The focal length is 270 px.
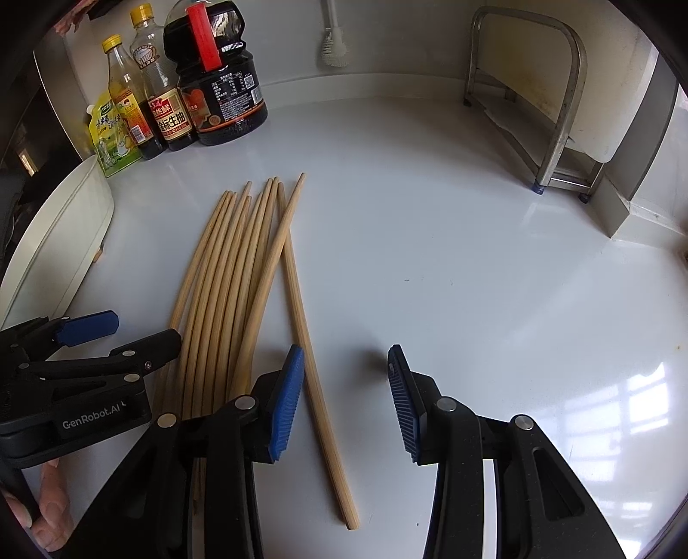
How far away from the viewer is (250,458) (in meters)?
0.07

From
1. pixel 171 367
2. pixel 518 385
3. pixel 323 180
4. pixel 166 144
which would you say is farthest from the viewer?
pixel 166 144

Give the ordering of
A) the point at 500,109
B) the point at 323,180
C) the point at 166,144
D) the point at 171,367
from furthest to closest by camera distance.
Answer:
the point at 166,144 > the point at 500,109 > the point at 323,180 > the point at 171,367

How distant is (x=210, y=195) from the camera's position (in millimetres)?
213

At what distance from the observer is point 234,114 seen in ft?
0.80

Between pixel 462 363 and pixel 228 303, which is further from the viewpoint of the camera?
pixel 228 303

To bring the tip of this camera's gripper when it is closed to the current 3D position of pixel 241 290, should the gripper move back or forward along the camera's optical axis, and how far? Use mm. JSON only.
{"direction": "forward", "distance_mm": 22}

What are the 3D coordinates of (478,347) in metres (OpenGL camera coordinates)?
(0.071, -0.029, -0.127)

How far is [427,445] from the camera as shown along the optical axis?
67 millimetres

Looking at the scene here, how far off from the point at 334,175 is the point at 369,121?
0.385ft

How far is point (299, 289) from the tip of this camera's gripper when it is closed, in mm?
53

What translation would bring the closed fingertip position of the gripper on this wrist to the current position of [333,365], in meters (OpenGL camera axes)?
(-0.007, 0.000, -0.001)

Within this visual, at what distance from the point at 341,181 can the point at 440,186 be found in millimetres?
80

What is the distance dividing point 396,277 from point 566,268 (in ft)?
0.44

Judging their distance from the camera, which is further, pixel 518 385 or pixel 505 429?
pixel 518 385

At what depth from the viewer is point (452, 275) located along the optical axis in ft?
0.49

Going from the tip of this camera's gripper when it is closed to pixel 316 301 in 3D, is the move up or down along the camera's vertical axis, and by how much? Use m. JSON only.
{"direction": "up", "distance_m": 0.032}

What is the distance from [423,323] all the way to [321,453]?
0.277 feet

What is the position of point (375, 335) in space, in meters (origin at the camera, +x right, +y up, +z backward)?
(0.016, -0.022, -0.136)

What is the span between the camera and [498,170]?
0.654 feet

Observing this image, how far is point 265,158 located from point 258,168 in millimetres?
18

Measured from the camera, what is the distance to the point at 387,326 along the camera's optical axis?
0.14 meters

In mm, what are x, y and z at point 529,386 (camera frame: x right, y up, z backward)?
(99, -51, -112)

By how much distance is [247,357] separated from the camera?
0.13 meters

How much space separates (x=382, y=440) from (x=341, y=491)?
1.26 inches

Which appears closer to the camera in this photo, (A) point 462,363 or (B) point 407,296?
(A) point 462,363

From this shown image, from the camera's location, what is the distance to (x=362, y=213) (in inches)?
7.06
